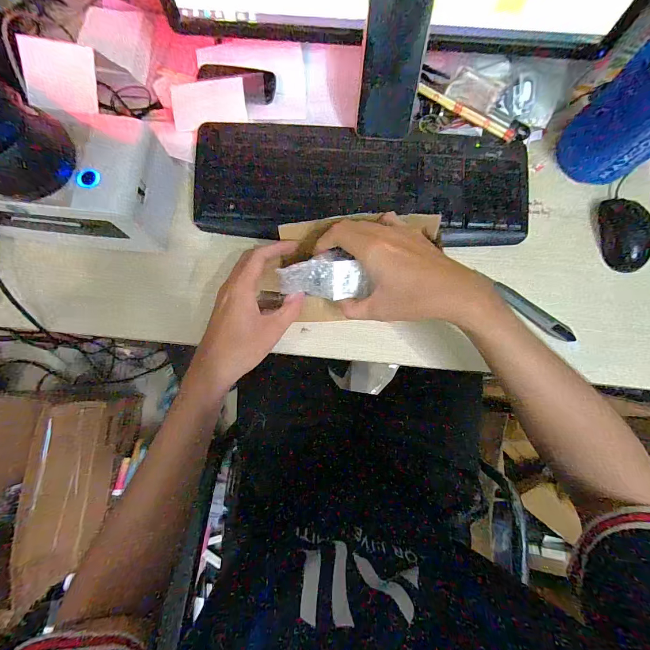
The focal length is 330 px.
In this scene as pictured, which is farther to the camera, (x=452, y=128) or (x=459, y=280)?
(x=452, y=128)

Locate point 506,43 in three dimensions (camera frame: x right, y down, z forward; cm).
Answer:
(24.6, -38.0, 44.2)

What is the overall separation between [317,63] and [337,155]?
13.5 cm

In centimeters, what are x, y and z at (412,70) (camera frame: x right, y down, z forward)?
(10.7, -31.1, 40.1)

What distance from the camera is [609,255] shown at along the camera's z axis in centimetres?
46.1

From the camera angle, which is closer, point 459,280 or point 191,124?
point 459,280

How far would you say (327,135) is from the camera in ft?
1.475

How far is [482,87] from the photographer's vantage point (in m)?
0.427

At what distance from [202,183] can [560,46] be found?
19.55 inches

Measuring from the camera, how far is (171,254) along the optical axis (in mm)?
438

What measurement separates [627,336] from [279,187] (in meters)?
0.516

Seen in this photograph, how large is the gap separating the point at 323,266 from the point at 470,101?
33.2cm

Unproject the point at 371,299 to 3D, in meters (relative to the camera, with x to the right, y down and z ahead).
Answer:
(0.046, -0.026, 0.326)

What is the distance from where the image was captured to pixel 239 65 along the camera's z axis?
18.32 inches

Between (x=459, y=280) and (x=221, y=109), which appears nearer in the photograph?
(x=459, y=280)

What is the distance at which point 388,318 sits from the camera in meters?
0.323

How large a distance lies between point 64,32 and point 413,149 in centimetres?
56.2

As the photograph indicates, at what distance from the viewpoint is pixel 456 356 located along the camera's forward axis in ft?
1.356

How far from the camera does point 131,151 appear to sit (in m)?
0.350

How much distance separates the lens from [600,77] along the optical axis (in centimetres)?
47.9

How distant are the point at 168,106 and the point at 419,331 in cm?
46.4

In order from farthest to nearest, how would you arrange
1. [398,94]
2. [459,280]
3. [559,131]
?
[559,131] > [398,94] > [459,280]

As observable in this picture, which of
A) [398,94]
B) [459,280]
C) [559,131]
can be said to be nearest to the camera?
[459,280]
